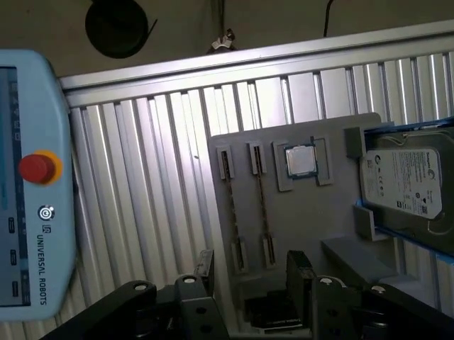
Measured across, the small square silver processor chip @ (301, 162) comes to 3.4 cm.
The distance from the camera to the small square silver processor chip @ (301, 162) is 31.9 cm.
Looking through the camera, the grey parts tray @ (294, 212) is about 33.4 cm away.
